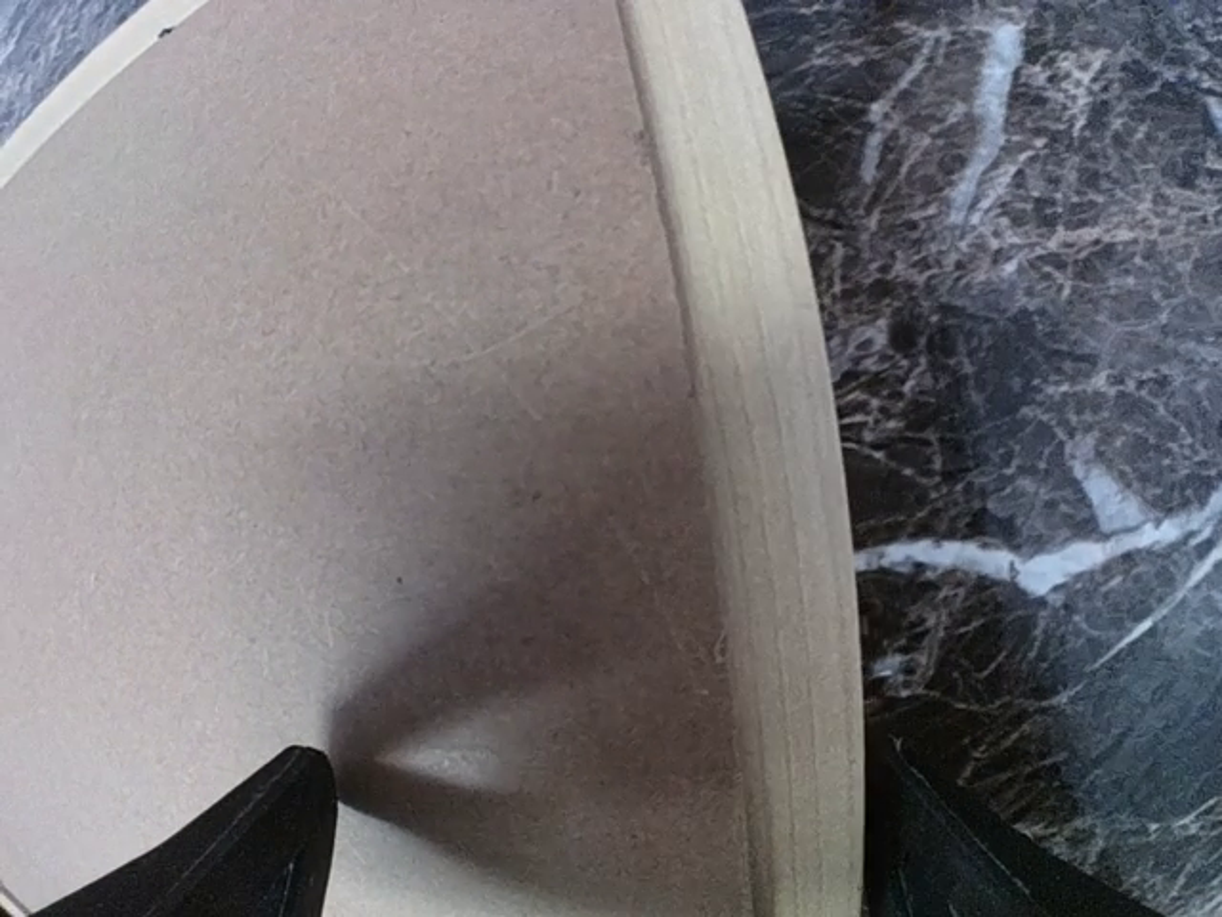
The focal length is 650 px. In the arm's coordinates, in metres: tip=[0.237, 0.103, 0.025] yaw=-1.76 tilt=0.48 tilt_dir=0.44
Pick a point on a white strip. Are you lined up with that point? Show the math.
White strip: pixel (1003, 56)
Where the gripper would land: (607, 772)
Error right in the picture ≈ 0.069 m
Error up in the picture ≈ 0.120 m
Picture right, in the arm's axes = (cos(yaw), sin(yaw)) = (cos(-1.76), sin(-1.76)) = (-0.188, -0.982)
Picture up, in the arm's axes = (-sin(yaw), cos(yaw)) = (0.982, -0.188)
Move = error right × picture right + error up × picture up = 0.069 × (-0.188, -0.982) + 0.120 × (0.982, -0.188) = (0.105, -0.090) m
Goal = tip + move = (0.237, 0.103) + (0.105, -0.090) = (0.342, 0.013) m
Length of the move = √(0.105² + (-0.090)²) = 0.138 m
Lined up (within 0.02 m)? 0.138 ≥ 0.02, so no
